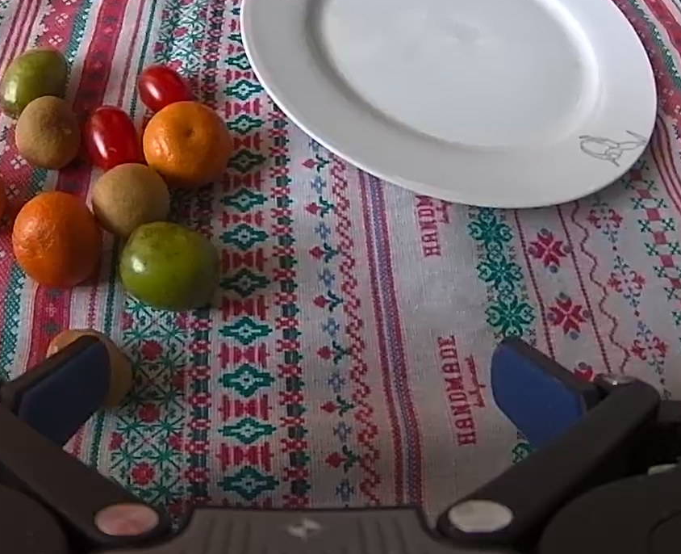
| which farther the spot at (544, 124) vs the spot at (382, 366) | spot at (544, 124) |
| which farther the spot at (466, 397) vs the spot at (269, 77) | spot at (269, 77) |
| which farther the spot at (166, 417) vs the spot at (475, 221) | spot at (475, 221) |
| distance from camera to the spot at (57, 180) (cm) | 21.9 |
